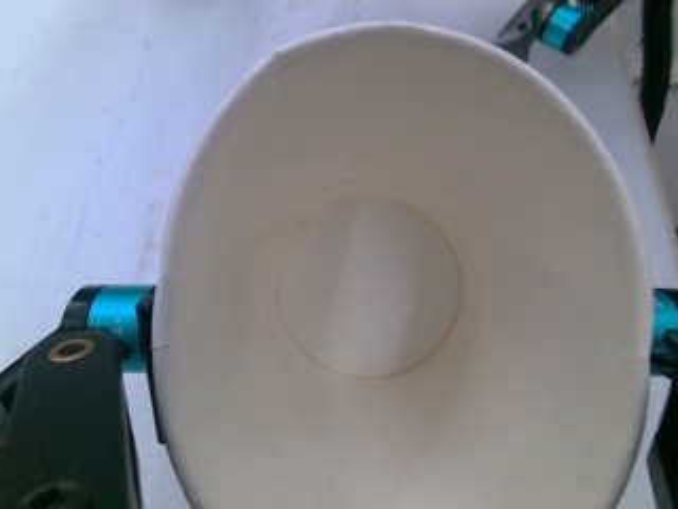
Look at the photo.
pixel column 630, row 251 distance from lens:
7.5 centimeters
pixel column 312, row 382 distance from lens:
10.4 centimeters
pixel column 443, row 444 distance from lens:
9.2 centimeters
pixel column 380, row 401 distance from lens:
10.5 centimeters
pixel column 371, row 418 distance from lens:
10.0 centimeters
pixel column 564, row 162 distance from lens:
8.0 centimeters
